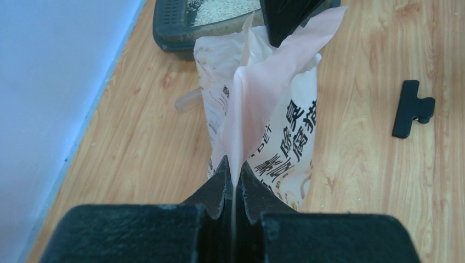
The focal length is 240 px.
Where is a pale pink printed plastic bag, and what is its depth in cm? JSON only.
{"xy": [259, 76], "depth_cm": 12.1}
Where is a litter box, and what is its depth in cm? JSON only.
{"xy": [181, 24], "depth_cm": 45.0}
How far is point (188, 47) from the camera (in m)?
0.44
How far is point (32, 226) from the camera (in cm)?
46.2
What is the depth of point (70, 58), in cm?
48.6
